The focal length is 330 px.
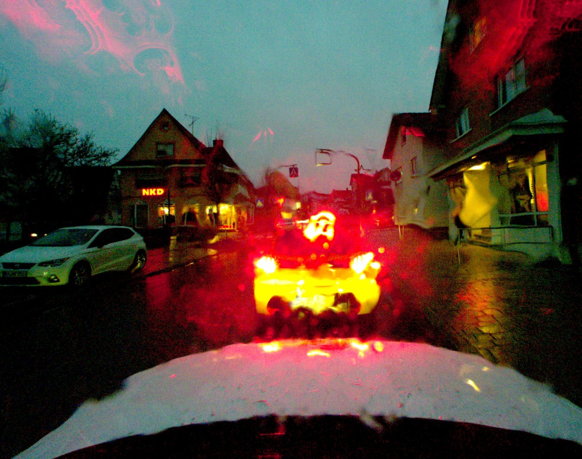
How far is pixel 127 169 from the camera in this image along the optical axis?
35451 mm

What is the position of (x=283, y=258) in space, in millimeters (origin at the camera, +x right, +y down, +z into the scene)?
(-81, 382, 4488)

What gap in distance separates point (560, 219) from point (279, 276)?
25.2 feet

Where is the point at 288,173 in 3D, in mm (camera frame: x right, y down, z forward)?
(-122, -4829, 28870)

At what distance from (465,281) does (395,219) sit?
74.3 ft

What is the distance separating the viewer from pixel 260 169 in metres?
28.9

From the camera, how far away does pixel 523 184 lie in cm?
938

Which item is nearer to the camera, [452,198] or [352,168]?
[452,198]

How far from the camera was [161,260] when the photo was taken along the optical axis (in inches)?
518

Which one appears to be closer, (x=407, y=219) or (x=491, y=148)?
(x=491, y=148)

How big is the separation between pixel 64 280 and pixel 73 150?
13.1 meters

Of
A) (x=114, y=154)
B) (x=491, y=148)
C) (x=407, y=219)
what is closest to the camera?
(x=491, y=148)

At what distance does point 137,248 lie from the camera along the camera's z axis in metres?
10.8

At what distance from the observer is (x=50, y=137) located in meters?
15.8

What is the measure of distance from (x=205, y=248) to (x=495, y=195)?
1434 centimetres

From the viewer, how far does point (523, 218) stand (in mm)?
9455

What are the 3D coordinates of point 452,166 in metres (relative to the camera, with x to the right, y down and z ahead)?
(6.75, -2.59, 13.06)

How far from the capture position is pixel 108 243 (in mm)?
9476

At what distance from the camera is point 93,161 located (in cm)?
1687

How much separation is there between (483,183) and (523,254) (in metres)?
4.78

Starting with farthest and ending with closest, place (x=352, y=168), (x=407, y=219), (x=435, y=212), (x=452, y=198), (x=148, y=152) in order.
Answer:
1. (x=148, y=152)
2. (x=407, y=219)
3. (x=352, y=168)
4. (x=435, y=212)
5. (x=452, y=198)

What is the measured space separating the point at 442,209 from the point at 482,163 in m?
9.40

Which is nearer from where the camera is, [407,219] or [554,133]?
[554,133]
